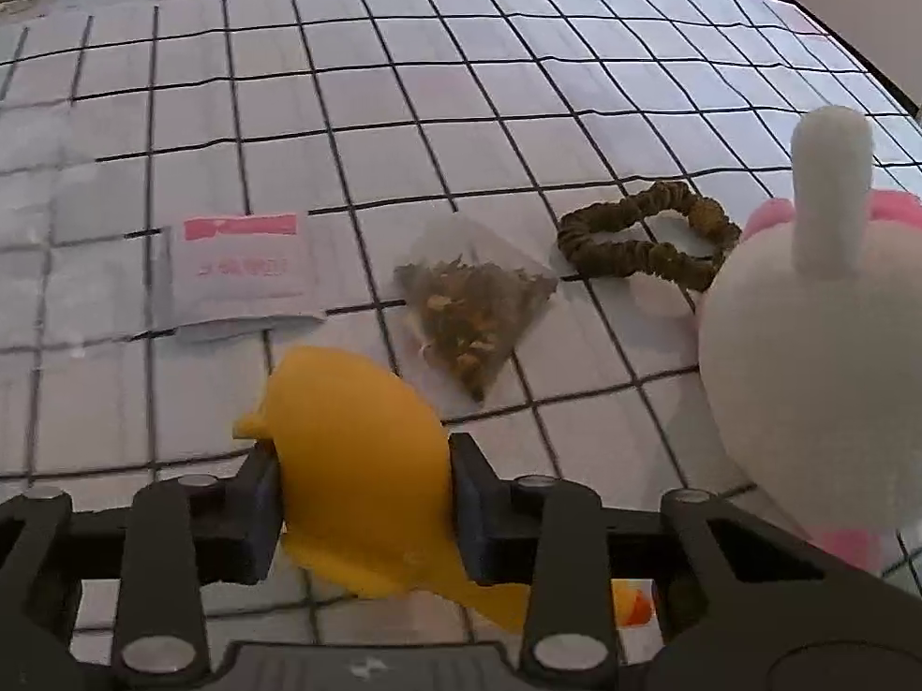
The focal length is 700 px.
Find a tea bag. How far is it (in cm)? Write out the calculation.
Location: (472, 313)
Edge pixels: (407, 263), (518, 338)
Apparent size = √((518 - 407)² + (338 - 263)²) = 134 px
Actual size ≈ 4.5 cm
Depth = focal length · actual size / apparent size = 700 · 4.5 / 134 = 23.5 cm
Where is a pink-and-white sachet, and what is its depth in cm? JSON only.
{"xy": [243, 275], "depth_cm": 23.0}
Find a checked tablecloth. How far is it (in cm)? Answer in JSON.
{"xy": [280, 107], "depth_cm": 30.4}
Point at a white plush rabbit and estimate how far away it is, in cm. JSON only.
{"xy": [852, 350], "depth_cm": 14.5}
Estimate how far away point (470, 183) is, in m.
0.278
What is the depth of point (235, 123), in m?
0.298
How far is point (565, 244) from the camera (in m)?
0.251
